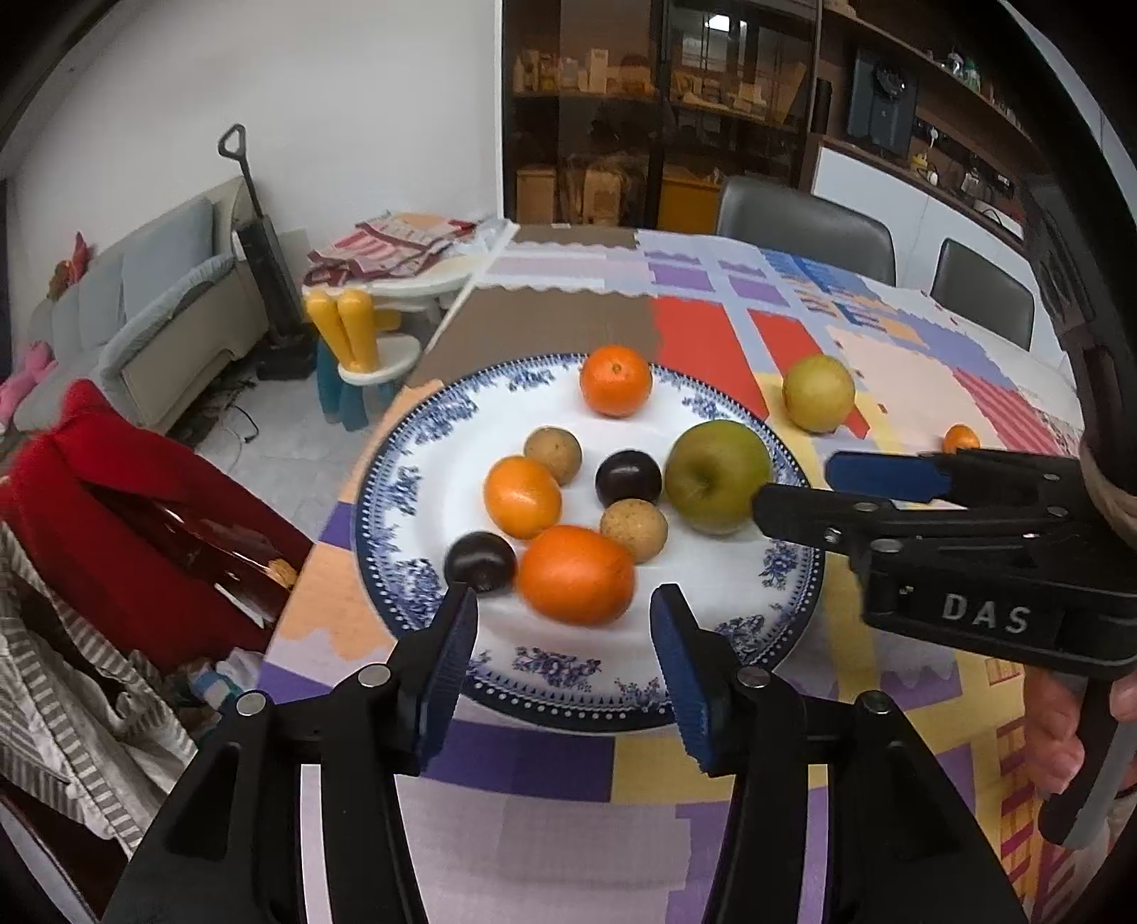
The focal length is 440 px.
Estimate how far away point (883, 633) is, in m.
0.156
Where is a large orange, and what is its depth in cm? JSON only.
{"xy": [576, 585], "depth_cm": 13.9}
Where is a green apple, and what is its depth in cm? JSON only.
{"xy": [718, 475], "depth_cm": 16.2}
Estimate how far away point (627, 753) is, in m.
0.131
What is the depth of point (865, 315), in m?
0.411
